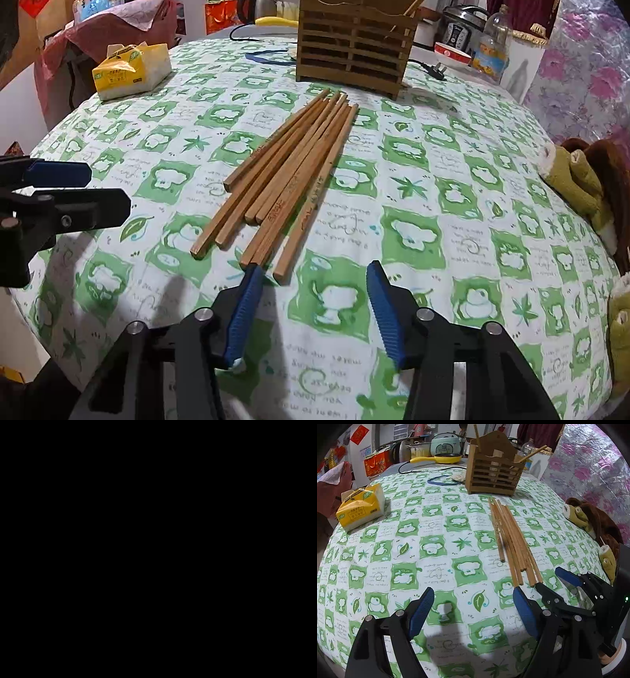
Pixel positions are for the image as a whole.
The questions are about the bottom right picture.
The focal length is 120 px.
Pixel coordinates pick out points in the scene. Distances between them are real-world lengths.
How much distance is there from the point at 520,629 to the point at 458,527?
0.19 metres

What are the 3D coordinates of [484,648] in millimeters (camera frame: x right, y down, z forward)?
(12, 109, 112)

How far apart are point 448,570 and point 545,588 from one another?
0.14m

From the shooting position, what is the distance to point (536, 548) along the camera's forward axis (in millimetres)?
219

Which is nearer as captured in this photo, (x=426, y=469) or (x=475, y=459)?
(x=475, y=459)

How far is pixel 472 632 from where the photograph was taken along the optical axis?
123 mm

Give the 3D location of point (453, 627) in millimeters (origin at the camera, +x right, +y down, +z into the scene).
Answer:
(-24, 83, 123)

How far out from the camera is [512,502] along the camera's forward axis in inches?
11.92

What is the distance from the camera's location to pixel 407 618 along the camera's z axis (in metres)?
0.07

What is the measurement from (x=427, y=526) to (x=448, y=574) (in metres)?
0.10

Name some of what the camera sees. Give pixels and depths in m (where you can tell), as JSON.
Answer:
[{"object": "blue band", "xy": [441, 480]}, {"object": "slatted wooden utensil holder", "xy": [493, 476], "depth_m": 0.262}, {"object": "yellow pan", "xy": [441, 459], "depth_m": 0.449}, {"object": "yellow tissue pack", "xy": [361, 506]}, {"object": "brown plush toy", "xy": [591, 519]}, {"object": "green-and-white checked tablecloth", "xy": [405, 561], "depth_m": 0.159}]

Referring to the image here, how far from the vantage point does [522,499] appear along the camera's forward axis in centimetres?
33.2

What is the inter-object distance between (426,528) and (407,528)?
3.8 centimetres

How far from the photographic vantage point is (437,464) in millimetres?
467

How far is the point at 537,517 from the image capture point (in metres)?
0.29

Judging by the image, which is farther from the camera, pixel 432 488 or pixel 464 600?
pixel 432 488

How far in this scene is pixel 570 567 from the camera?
209mm

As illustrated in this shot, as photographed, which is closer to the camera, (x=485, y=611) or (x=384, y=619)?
(x=384, y=619)
